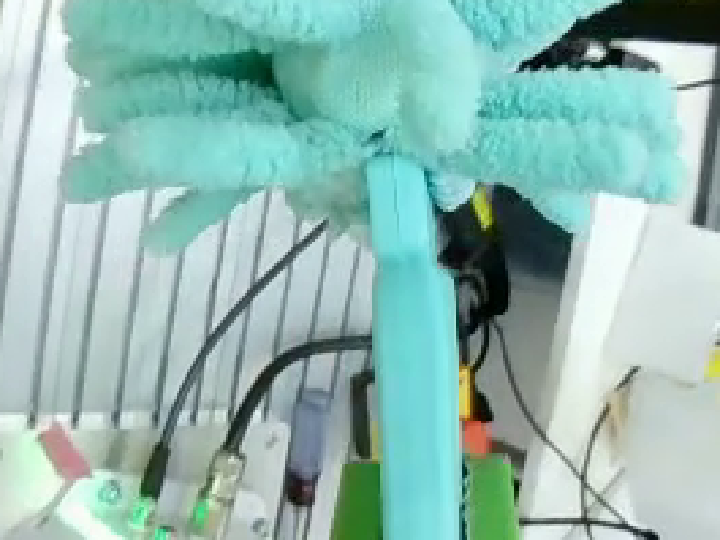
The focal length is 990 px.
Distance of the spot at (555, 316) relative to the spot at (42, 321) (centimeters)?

41.8 cm

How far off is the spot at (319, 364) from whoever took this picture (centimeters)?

72.2 cm

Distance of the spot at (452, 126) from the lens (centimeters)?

10.5 cm

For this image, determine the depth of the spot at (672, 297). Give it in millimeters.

769 mm

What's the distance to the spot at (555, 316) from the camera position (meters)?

0.802 m

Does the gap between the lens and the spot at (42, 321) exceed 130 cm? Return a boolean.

False

